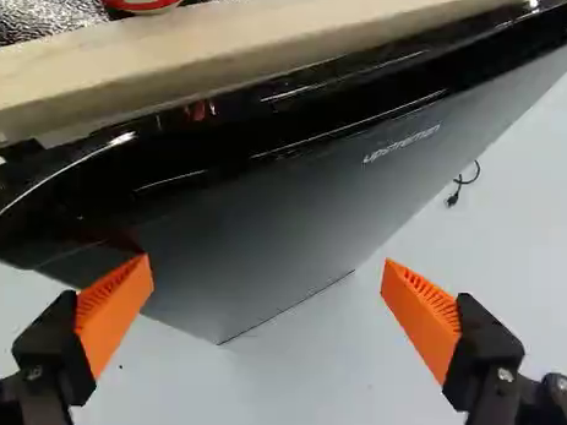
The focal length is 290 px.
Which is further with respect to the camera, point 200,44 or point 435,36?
point 435,36

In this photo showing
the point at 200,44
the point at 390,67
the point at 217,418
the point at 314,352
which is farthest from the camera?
the point at 314,352

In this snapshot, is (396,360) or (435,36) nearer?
(435,36)

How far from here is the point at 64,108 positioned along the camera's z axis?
0.444 ft

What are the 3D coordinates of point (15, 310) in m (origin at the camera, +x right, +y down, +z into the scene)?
(-0.714, 0.262, 0.746)

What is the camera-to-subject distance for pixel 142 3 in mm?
154

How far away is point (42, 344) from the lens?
0.107 meters

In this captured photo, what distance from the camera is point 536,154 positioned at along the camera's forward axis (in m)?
1.242

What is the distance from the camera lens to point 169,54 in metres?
0.148

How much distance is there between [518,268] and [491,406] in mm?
1154

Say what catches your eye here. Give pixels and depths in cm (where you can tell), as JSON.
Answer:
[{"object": "mini fridge", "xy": [257, 219]}, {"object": "wooden strip", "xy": [282, 33], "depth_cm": 16.3}]

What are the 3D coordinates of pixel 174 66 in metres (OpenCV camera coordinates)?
(-0.056, -0.075, 0.146)

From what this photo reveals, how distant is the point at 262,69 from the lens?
0.546ft

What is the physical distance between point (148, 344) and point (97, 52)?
0.777 meters

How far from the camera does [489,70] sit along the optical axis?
0.678 ft

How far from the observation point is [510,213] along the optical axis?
1.099m

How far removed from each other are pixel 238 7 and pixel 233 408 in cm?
80.5

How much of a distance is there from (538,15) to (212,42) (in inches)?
9.48
